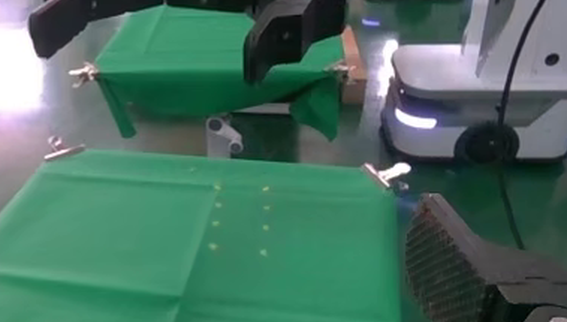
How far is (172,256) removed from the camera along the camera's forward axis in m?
0.88

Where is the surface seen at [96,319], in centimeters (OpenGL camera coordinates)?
(-22.8, -19.5, -76.5)

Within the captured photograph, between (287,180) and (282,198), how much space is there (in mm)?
56

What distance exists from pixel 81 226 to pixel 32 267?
0.351 feet

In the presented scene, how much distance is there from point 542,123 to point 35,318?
79.43 inches

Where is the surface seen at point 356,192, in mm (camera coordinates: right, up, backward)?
(109, -50, -1067)

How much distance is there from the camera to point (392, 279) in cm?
88.8

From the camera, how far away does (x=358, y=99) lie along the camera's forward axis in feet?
9.71

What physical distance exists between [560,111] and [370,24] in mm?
1654

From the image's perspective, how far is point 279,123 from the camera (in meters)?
2.73

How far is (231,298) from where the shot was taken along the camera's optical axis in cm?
82.4

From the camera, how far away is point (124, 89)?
59.92 inches

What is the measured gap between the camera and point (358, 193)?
1.06 m

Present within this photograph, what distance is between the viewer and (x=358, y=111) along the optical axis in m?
2.87

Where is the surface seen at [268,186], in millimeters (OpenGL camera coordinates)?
(-28, -41, -1058)

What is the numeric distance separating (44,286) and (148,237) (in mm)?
172

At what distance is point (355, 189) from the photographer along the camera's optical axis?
107.2 cm

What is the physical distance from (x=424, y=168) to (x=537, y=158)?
1.242 ft
